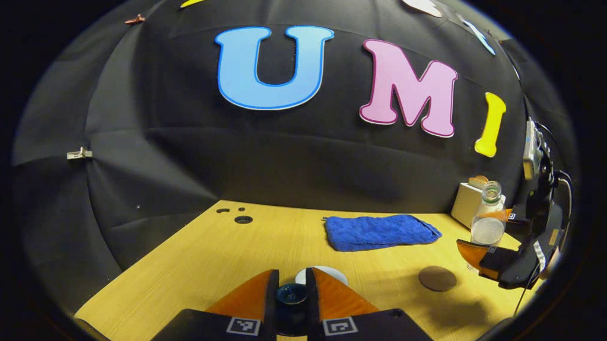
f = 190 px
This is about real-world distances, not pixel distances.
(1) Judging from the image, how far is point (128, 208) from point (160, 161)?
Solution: 9.2 inches
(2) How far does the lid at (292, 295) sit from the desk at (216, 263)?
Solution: 11.8 inches
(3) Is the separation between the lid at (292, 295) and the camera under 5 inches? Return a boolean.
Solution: True
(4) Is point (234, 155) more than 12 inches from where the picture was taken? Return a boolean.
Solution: True
